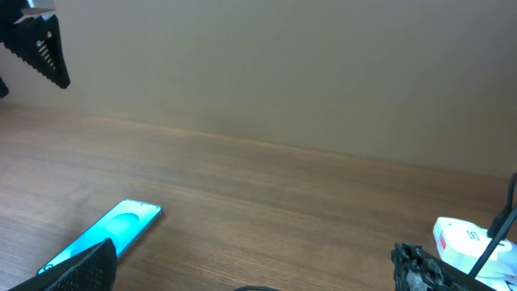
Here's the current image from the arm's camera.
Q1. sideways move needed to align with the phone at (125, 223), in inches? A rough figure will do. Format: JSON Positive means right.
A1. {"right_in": -7}

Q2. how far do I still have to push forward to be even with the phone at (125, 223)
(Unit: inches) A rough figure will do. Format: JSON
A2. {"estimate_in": 9}

